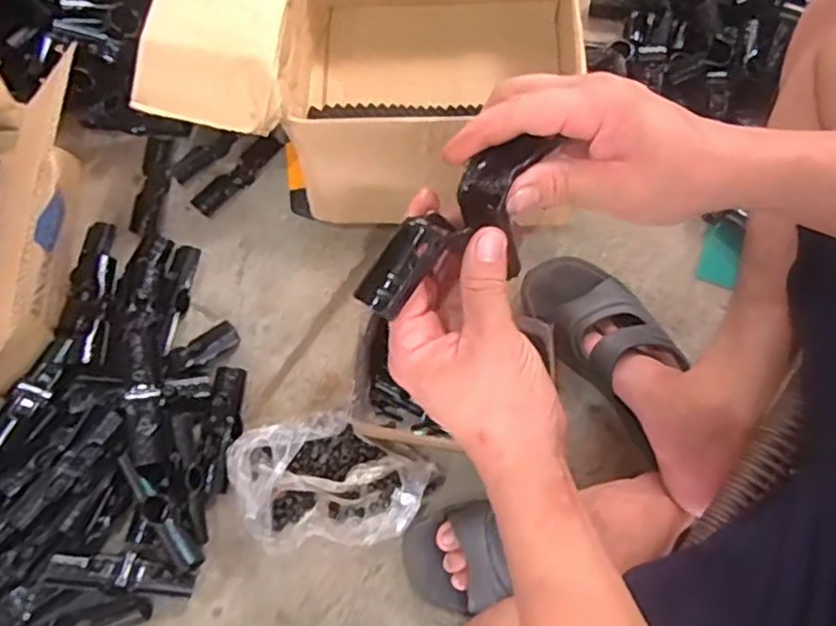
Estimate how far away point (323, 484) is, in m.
0.673
